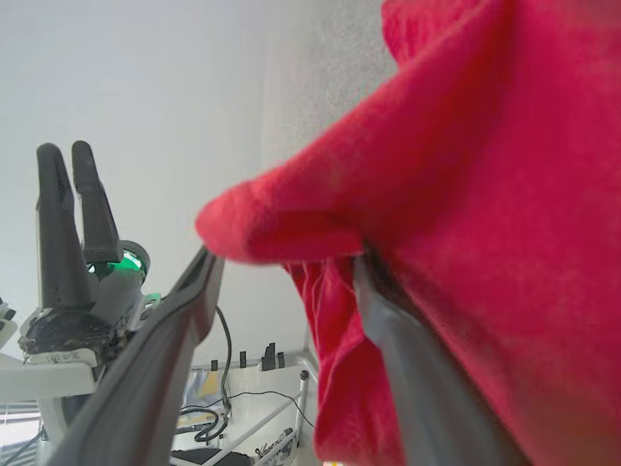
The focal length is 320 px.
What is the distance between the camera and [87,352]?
15.3 centimetres

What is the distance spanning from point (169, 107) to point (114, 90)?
3.96 inches

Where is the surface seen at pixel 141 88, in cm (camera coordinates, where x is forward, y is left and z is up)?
(54.7, 31.0, 26.5)

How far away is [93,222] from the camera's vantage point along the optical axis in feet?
0.667

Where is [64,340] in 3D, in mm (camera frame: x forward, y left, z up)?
(152, 128, -57)

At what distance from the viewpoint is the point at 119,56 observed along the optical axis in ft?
1.707

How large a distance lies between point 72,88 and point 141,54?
0.463ft

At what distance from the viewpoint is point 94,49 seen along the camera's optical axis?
19.97 inches

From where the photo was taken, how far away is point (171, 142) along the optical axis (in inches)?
23.39

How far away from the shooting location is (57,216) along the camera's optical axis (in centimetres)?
14.8

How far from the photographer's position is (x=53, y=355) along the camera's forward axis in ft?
0.485

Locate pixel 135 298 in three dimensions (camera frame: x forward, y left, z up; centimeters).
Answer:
(19.8, 11.5, -4.3)

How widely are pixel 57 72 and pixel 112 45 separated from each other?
4.35 inches

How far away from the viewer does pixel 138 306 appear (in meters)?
0.199

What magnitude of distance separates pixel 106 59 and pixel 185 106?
6.05 inches

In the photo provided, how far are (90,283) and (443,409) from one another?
180mm

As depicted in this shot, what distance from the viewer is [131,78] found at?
53.8cm
